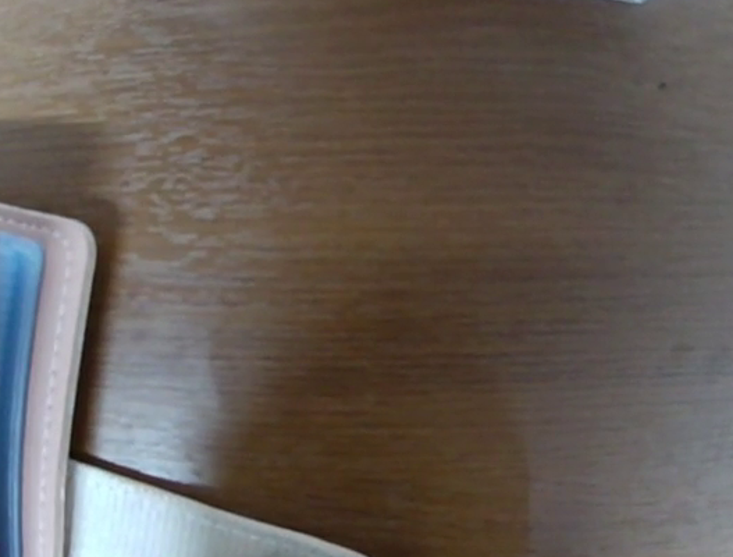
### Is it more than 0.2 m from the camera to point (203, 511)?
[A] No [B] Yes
[A] No

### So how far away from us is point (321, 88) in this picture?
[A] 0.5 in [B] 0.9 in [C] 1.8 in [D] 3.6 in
[D] 3.6 in

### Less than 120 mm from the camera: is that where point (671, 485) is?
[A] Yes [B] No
[A] Yes

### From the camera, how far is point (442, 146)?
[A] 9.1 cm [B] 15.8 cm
[A] 9.1 cm

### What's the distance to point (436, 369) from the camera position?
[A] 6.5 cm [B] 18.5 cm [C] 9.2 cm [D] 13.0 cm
[C] 9.2 cm

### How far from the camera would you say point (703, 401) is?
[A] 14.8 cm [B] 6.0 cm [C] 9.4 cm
[C] 9.4 cm

